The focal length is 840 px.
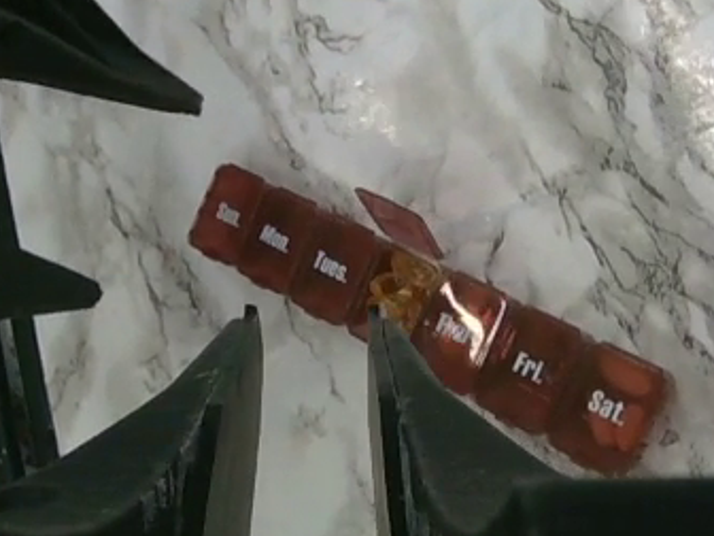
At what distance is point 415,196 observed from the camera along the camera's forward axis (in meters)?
0.34

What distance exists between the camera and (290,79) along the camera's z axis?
0.37 metres

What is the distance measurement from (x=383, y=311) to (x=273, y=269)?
5.0 centimetres

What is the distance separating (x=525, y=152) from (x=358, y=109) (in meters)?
0.08

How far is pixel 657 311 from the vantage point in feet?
0.95

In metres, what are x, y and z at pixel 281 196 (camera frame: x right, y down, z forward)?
(-0.031, -0.029, 0.338)

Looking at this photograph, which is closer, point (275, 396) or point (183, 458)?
point (183, 458)

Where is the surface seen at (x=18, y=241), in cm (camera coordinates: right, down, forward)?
(-18.1, -1.4, 44.3)

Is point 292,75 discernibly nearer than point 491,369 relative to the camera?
No

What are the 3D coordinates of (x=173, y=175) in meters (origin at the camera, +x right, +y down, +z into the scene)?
(-0.088, -0.044, 0.397)

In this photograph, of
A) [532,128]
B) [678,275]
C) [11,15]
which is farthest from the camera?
[532,128]

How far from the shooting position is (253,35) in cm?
38.3

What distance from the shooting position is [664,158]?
295 millimetres

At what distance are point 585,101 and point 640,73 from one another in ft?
0.07

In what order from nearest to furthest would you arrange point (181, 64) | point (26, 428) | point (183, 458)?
point (183, 458) → point (181, 64) → point (26, 428)

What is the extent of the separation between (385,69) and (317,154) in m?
0.05

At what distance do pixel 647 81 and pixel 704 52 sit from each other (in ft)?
0.07

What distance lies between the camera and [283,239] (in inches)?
13.21

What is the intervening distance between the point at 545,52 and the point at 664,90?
0.156 ft

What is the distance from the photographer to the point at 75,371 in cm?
41.3

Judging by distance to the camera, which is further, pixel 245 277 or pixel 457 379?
pixel 245 277

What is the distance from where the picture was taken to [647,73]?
300 millimetres

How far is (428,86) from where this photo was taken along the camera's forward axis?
1.113 feet
